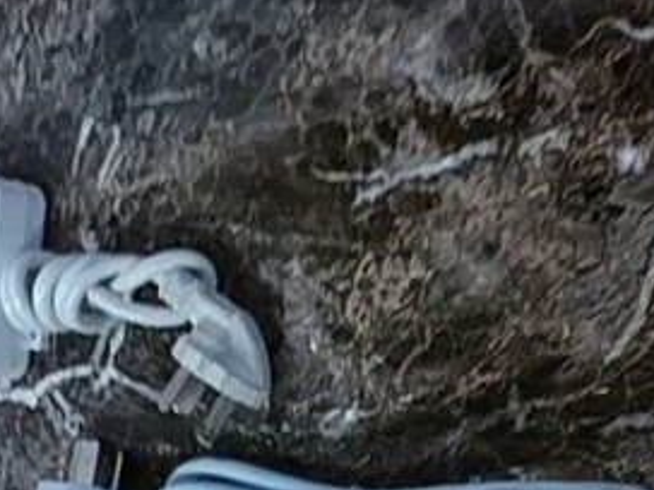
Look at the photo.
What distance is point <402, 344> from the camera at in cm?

24.6 cm.

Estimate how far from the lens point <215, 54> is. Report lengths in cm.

28.3 cm.

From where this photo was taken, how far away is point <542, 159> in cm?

22.8 cm.

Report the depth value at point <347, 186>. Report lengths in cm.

25.7 cm.

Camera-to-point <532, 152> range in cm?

22.9 cm.

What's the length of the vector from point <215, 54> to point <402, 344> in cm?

12.1 cm.

